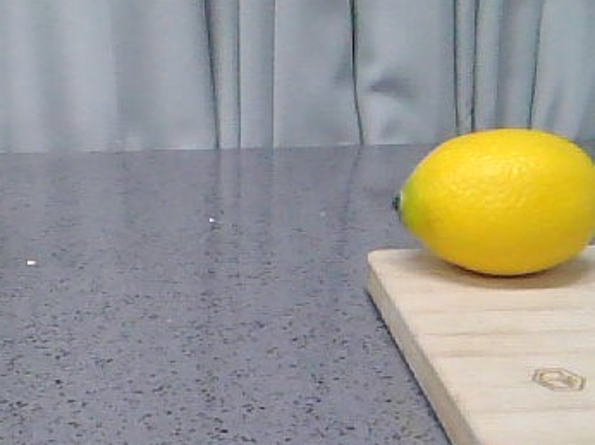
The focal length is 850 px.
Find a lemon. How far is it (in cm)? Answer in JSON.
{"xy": [506, 201], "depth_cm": 35.1}
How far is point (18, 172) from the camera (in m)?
0.65
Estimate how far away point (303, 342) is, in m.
0.37
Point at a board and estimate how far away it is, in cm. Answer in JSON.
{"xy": [590, 385], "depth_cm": 29.0}
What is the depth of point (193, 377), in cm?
34.0
